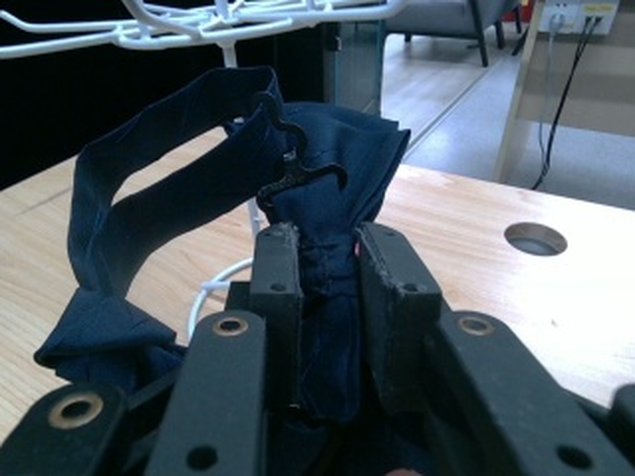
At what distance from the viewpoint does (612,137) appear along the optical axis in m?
1.97

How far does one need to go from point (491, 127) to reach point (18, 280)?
212.4 cm

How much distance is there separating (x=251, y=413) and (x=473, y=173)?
1842mm

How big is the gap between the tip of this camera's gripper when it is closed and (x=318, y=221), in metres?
0.01

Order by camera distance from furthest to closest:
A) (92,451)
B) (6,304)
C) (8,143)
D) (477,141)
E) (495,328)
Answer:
(477,141) > (8,143) > (6,304) > (495,328) > (92,451)

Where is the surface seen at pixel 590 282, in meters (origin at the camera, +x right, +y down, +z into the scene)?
(0.207, 0.034, 0.338)

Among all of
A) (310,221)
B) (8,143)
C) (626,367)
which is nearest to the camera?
(310,221)

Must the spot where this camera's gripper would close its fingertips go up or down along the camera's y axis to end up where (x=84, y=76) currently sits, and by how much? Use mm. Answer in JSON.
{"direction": "up", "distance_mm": 364}

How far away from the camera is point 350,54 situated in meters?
1.74

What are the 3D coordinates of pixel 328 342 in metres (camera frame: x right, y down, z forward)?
(0.002, 0.023, 0.096)

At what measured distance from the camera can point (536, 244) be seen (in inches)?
15.38

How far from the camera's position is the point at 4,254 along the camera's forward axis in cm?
38.7

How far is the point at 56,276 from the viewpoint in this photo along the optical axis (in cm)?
35.9

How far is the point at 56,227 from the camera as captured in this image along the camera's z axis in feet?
1.38

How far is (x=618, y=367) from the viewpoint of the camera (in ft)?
0.91

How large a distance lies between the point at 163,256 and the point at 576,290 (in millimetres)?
334

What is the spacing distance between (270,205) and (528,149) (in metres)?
1.92

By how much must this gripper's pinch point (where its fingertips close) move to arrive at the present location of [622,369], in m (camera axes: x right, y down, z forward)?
(0.185, 0.075, 0.163)

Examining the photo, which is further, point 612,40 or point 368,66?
point 368,66

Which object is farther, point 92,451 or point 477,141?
point 477,141

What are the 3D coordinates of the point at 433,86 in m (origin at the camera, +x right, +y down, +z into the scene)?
(0.695, -0.916, 2.636)

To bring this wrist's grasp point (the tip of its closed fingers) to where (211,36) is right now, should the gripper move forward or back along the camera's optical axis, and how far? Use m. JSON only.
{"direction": "forward", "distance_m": 0.045}

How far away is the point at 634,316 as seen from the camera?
0.31m

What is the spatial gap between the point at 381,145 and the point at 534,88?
1399mm

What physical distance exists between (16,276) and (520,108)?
1.42m

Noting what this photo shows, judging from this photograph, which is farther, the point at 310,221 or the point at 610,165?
the point at 610,165

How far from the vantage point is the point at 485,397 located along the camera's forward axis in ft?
0.19
